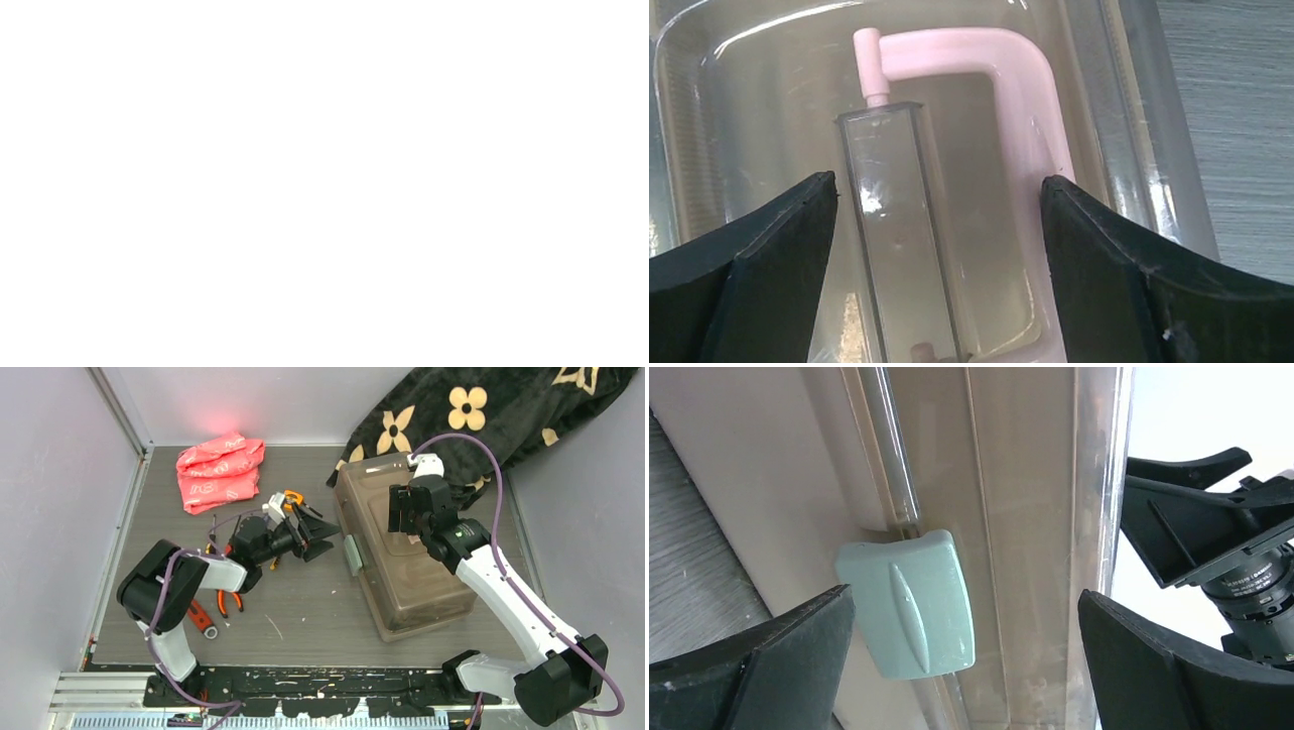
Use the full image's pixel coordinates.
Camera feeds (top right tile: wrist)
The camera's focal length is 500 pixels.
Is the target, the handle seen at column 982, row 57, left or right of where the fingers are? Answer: right
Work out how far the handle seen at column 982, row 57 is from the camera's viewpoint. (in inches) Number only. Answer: 5.7
